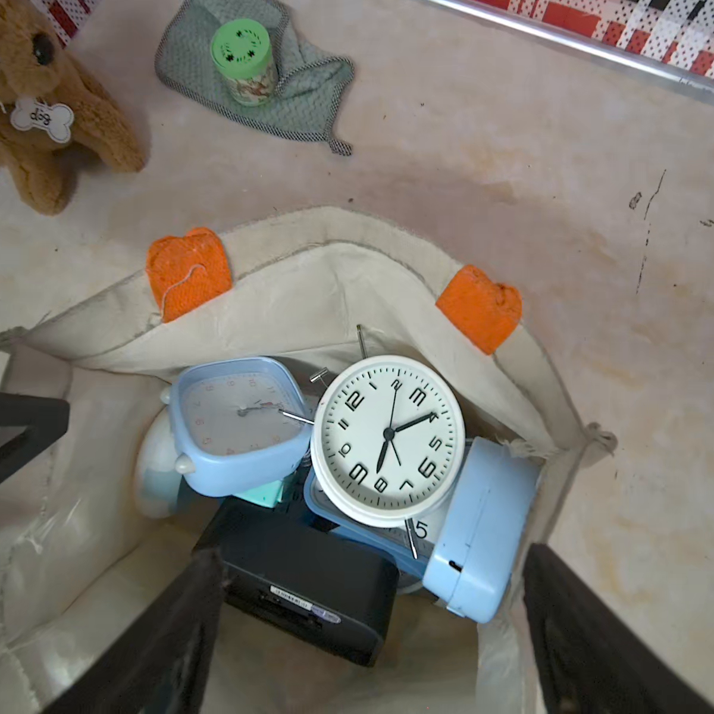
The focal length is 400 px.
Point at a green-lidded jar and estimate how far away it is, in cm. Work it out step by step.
Location: (241, 55)
Edge pixels: (218, 68), (272, 56)
Apparent size = sqrt((272 - 218)^2 + (68 - 56)^2) = 55 px
Actual size: about 6.2 cm
Distance = focal length * actual size / apparent size = 400 * 6.2 / 55 = 45.1 cm
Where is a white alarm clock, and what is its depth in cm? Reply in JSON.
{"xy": [388, 440], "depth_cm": 27.1}
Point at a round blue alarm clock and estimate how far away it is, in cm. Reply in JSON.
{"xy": [241, 444], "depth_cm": 26.2}
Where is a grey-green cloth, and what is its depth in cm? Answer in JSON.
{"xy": [316, 75], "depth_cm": 49.0}
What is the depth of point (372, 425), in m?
0.277
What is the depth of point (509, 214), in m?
0.451
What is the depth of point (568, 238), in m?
0.441
